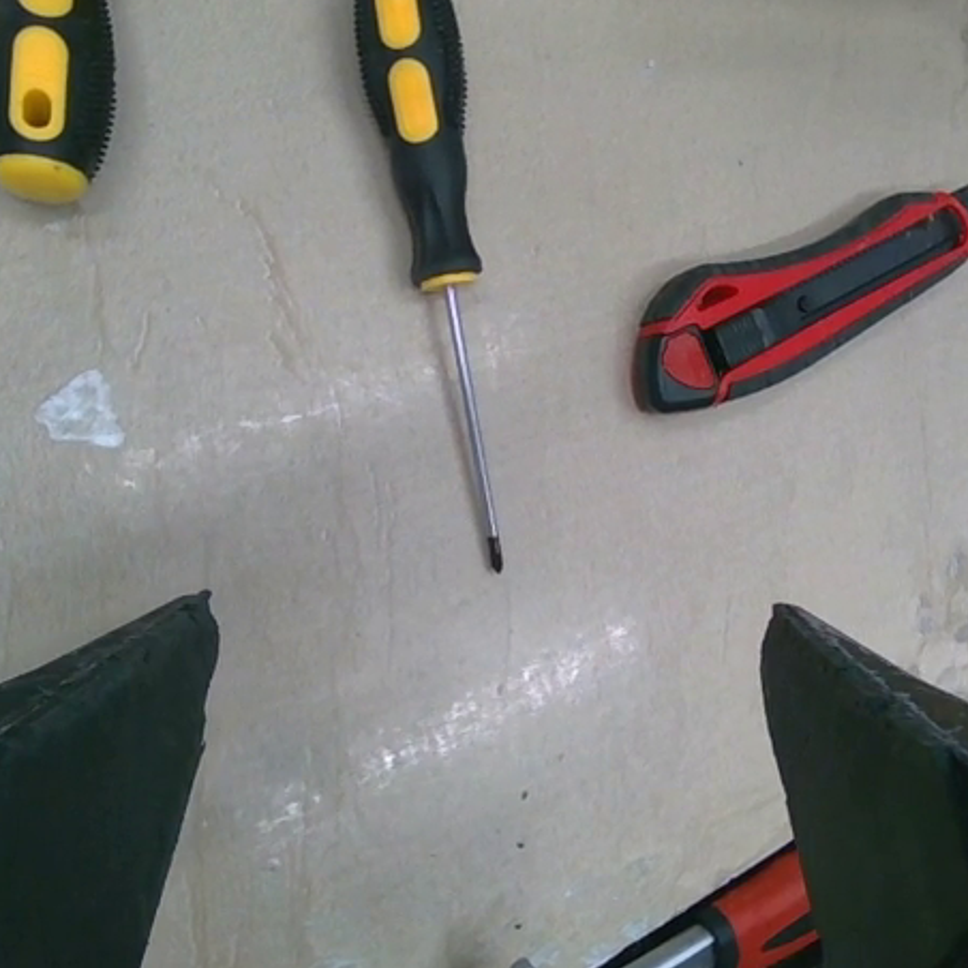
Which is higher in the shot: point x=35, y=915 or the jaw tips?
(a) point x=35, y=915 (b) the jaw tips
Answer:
(b)
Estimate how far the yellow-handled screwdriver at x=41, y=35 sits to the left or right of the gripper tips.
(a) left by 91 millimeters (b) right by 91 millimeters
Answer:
(a)
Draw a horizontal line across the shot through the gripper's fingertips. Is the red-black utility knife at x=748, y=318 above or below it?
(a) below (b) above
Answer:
(b)
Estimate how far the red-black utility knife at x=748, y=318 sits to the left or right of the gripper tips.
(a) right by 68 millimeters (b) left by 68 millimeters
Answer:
(a)
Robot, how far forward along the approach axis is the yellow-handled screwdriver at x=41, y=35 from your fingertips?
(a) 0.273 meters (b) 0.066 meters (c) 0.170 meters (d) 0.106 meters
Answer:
(d)
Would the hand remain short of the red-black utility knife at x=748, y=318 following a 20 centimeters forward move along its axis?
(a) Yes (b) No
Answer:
(b)
